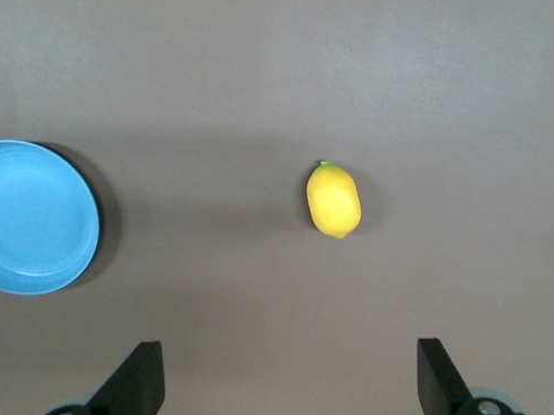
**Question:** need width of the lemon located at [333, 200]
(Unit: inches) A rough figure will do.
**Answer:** About 2 inches across.

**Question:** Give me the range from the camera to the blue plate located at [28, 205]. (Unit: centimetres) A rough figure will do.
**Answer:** About 54 centimetres from the camera.

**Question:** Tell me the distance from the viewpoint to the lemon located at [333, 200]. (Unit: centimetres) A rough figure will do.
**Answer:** Its depth is about 49 centimetres.

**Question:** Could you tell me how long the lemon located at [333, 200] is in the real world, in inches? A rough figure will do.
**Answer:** About 4 inches.

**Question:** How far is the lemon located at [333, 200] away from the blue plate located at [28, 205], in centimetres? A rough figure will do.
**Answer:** Roughly 39 centimetres.

